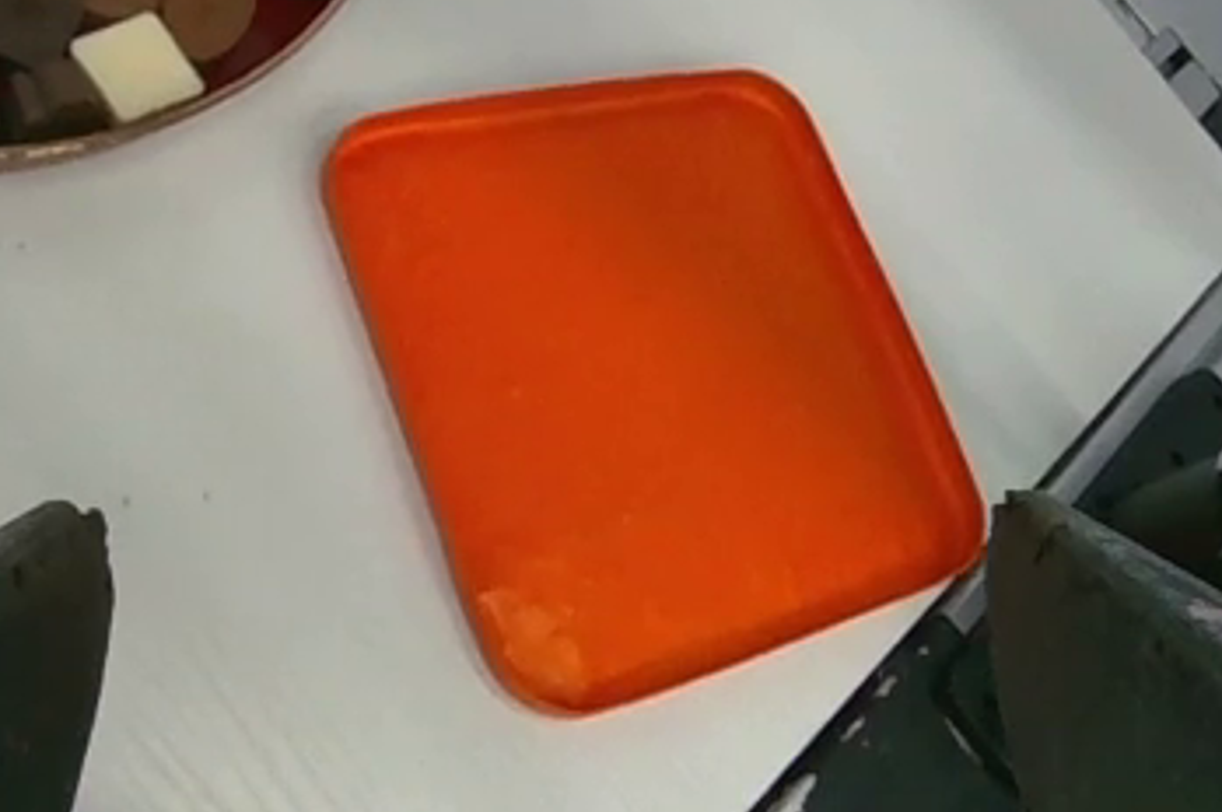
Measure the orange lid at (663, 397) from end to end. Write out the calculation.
Physical size ≈ 18.8 cm
Edges: (547, 92), (759, 648)
Apparent size = √((759 − 547)² + (648 − 92)²) = 595 px
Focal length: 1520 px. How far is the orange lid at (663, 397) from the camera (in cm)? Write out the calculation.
Depth = focal length × physical size / apparent size = 1520 × 18.8 / 595 = 48.0 cm
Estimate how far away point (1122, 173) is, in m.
0.62
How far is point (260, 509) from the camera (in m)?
0.40
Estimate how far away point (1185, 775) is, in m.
0.10
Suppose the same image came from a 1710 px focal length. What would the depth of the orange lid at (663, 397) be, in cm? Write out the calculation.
Depth = focal length × physical size / apparent size = 1710 × 18.8 / 595 = 54.0 cm
